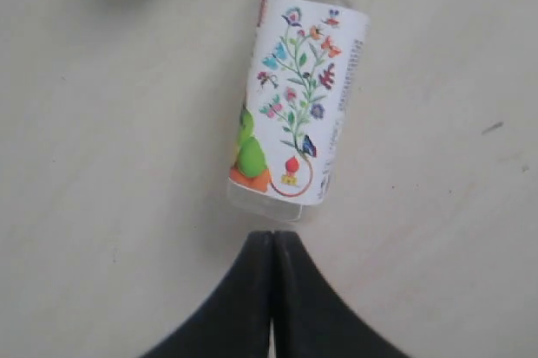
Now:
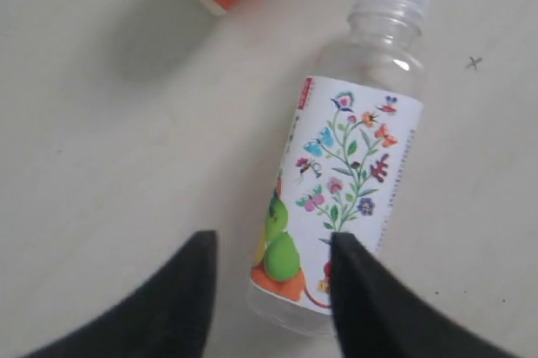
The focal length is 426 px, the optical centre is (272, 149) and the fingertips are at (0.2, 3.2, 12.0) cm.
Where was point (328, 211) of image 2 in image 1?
[286, 117]
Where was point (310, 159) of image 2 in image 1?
[268, 72]
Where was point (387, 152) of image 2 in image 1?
[333, 61]
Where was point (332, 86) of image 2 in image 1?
[282, 3]
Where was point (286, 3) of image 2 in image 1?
out of view
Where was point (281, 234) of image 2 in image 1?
[249, 138]
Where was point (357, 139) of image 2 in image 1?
[307, 52]
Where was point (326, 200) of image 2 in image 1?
[284, 107]
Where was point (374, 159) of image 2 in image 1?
[321, 69]
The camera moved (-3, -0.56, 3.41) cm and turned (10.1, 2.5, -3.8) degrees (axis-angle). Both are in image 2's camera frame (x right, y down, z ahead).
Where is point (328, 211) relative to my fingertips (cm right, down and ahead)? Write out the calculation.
Same point in image 1: (286, 117)
Lens distortion: small
Without the rotation = (286, 117) rotated by (-10.1, -2.5, 3.8) degrees = (267, 193)
Parallax in x = 267 − 328 = -61 px
Pixels from centre = 267 − 272 = -5 px
Depth = (focal length × move right − pixels from centre × move ahead) ÷ parallax = (426 × (-3) − (-5) × 3.41) ÷ (-61) = (-1278 − (-17.05)) ÷ (-61) = -1260.95 ÷ (-61) = 20.7 cm
Right of the camera = (x − centre x) × depth ÷ focal length = (328 − 272) × 20.7 ÷ 426 = 2.7 cm
Down from the camera = (y − centre y) × depth ÷ focal length = (211 − 149) × 20.7 ÷ 426 = 3.0 cm
From the fingertips = (right, down, depth) − fingertips = (2.7, 3.0, 20.7) − (0.2, 3.2, 12.0) = (2.5, -0.2, 8.7) cm
Would closing now pinch that exact spot? no
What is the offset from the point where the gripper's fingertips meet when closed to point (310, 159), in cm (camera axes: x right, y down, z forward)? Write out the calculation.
Same point in image 1: (268, 72)
Lens distortion: small
Without the rotation = (268, 72) rotated by (-10.1, -2.5, 3.8) degrees = (252, 147)
Parallax in x = 252 − 310 = -58 px
Pixels from centre = 252 − 272 = -20 px
Depth = (focal length × move right − pixels from centre × move ahead) ÷ parallax = (426 × (-3) − (-20) × 3.41) ÷ (-58) = (-1278 − (-68.2)) ÷ (-58) = -1209.8 ÷ (-58) = 20.9 cm
Right of the camera = (x − centre x) × depth ÷ focal length = (310 − 272) × 20.9 ÷ 426 = 1.9 cm
Down from the camera = (y − centre y) × depth ÷ focal length = (159 − 149) × 20.9 ÷ 426 = 0.5 cm
From the fingertips = (right, down, depth) − fingertips = (1.9, 0.5, 20.9) − (0.2, 3.2, 12.0) = (1.7, -2.7, 8.9) cm
Would closing now pinch that exact spot? no
